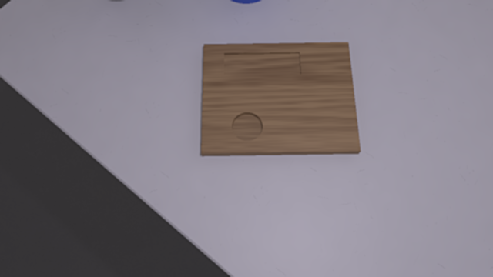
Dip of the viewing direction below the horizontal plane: 70°
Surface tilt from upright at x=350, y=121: 90°
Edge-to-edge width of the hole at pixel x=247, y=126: 1.3 inches
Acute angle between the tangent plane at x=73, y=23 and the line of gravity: 90°
